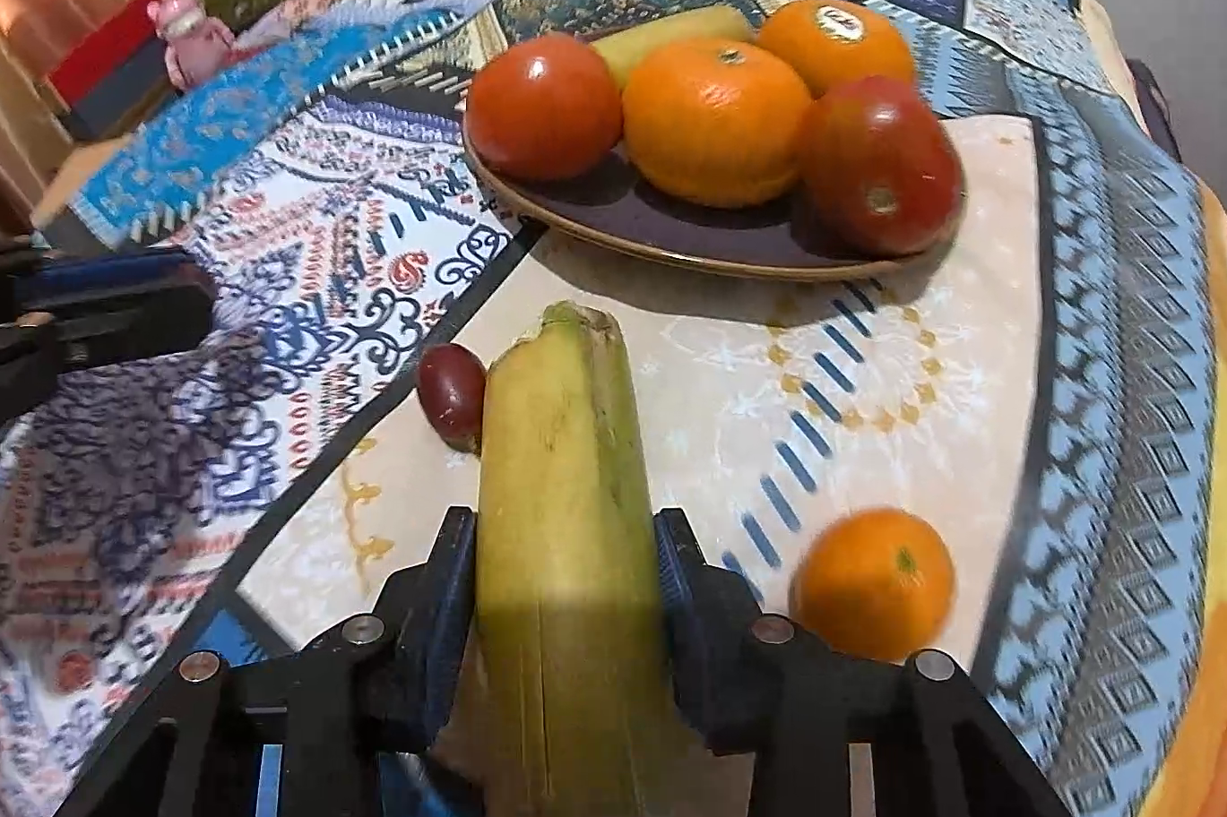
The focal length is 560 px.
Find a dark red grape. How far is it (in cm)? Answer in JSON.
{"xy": [449, 391], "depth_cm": 13.3}
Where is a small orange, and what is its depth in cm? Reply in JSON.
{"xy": [877, 585], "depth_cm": 8.6}
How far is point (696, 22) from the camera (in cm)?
19.3
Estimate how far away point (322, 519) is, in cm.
12.8
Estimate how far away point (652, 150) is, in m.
0.150
